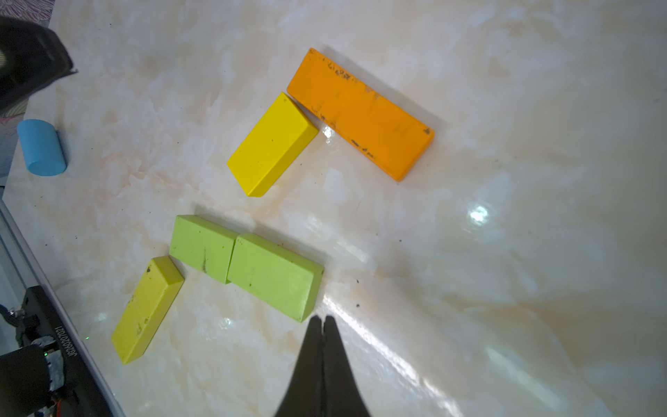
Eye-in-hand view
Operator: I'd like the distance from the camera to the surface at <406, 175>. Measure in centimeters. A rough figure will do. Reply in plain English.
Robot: Seen from the camera, the surface at <406, 175> lies at a depth of 13 cm.
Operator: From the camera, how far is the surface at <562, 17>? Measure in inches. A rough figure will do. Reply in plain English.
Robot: The depth of the surface at <562, 17> is 4 in.
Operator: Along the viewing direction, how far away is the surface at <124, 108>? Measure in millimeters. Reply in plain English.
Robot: The camera is separated from the surface at <124, 108> by 237 mm.
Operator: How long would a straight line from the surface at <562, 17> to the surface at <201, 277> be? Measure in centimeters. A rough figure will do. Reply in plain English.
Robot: A string stretched from the surface at <562, 17> to the surface at <201, 277> would measure 26 cm.
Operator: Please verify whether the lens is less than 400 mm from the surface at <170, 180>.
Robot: Yes.
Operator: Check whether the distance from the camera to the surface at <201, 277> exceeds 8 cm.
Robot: Yes.
